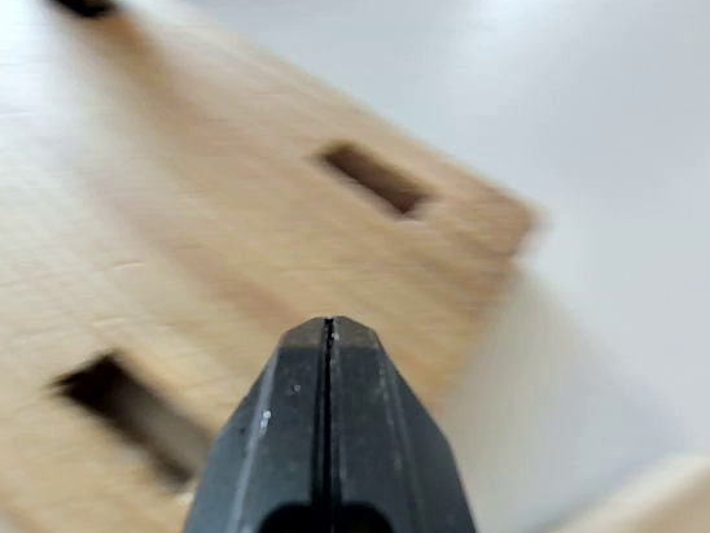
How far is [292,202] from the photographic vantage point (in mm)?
126

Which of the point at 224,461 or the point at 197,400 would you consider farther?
the point at 197,400

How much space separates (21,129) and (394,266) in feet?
0.405

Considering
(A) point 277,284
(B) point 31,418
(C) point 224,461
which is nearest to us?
(C) point 224,461

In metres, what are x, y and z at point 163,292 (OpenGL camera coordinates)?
(-0.050, -0.007, -0.101)

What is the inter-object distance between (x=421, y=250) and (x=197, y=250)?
0.219 feet

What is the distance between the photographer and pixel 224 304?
0.336 ft

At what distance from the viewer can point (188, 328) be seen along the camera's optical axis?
97mm

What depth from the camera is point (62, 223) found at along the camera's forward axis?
10.7 cm

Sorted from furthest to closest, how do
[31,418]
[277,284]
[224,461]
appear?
[277,284] → [31,418] → [224,461]

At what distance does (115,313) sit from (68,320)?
0.011 meters

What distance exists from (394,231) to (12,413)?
107 millimetres

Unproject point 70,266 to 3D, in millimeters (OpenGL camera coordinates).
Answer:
(-74, 0, -101)

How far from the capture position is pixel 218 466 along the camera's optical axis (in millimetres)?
56

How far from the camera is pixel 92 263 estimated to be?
102 mm

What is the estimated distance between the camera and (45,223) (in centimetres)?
10.6

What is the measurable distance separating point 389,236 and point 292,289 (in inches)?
1.45

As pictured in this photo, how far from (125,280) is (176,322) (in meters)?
0.018

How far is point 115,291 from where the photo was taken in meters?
0.099

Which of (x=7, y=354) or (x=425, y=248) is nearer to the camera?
(x=7, y=354)

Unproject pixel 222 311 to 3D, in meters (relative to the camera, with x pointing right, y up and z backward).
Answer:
(-0.035, -0.012, -0.101)

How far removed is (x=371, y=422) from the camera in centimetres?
5.8
